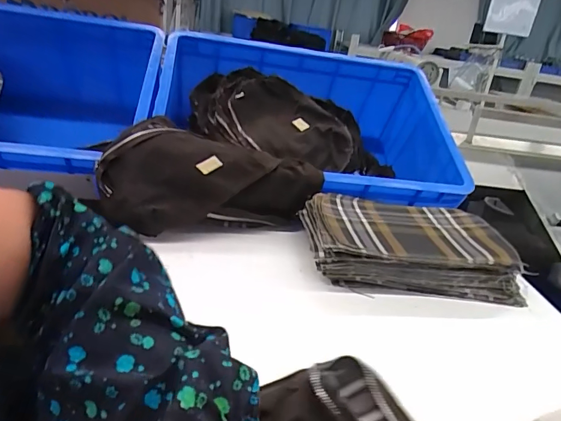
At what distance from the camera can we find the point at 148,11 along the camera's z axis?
90.9 centimetres

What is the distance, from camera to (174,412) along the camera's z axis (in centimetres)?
21.9

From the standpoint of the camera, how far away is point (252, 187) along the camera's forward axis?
58.3 cm

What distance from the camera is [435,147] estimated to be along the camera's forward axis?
0.826 metres

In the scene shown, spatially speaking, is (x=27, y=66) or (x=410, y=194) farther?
(x=27, y=66)

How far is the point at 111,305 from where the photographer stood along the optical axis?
0.268 metres

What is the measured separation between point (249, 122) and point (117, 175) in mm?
289

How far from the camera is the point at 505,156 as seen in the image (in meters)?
1.112

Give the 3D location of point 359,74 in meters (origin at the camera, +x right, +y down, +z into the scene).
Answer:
(0.162, -0.279, 0.870)

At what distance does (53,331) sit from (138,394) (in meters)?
0.080

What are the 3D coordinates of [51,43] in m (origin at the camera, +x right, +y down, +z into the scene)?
(-0.405, -0.294, 0.749)

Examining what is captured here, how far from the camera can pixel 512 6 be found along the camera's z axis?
190.0cm

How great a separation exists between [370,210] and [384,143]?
423mm

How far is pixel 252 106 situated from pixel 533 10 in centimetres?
176.7

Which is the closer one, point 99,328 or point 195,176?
point 99,328

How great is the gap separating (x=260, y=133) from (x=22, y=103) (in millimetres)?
464

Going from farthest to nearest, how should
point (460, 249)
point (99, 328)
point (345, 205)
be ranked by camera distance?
point (345, 205) → point (460, 249) → point (99, 328)

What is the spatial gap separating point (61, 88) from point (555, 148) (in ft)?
3.871

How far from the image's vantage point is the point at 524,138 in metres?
1.103

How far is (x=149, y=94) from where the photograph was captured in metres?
0.646

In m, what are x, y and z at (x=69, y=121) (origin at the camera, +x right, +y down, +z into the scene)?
(-0.411, -0.172, 0.824)

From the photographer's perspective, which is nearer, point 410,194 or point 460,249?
point 460,249

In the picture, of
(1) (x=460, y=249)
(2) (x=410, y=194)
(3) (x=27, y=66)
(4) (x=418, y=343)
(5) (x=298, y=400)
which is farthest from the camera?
(3) (x=27, y=66)
